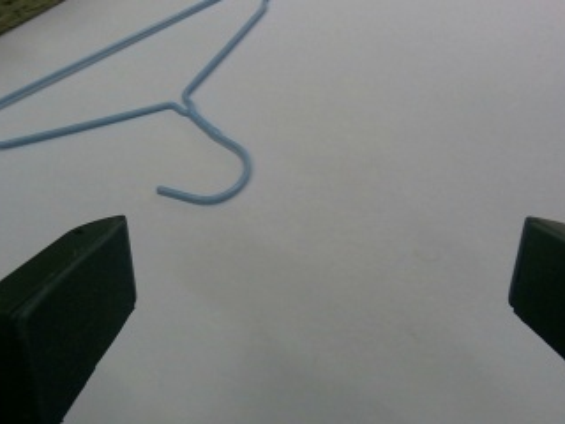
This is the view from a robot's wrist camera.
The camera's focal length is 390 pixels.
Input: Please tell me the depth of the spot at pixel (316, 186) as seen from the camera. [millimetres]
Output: Somewhere near 235 millimetres.
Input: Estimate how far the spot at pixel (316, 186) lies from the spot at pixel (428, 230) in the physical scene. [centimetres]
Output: My estimate is 6.9 centimetres.
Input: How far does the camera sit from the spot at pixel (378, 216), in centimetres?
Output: 22.0 centimetres.
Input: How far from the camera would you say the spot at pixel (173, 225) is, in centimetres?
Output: Roughly 22.8 centimetres.
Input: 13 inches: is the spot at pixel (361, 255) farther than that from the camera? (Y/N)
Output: N.
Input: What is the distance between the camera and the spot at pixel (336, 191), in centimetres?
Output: It's 23.2 centimetres away.
